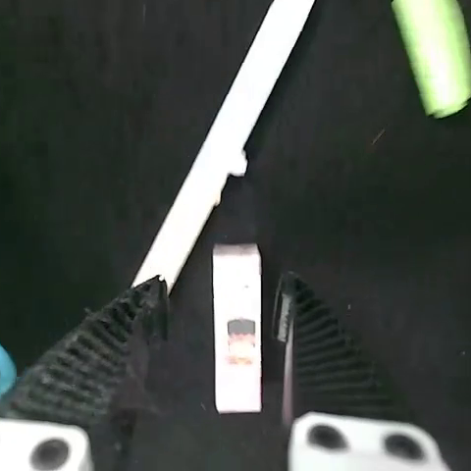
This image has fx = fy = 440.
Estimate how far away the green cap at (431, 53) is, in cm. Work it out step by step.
True size ≈ 2.0 cm
Endpoints: (409, 61), (469, 42)
Apparent size = sqrt((469 - 409)^2 + (61 - 42)^2) = 63 px
Distance from the camera = focal length * true size / apparent size = 440 * 2.0 / 63 = 14.0 cm
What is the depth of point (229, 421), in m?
0.183
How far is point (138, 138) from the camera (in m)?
0.160
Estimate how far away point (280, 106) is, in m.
0.154
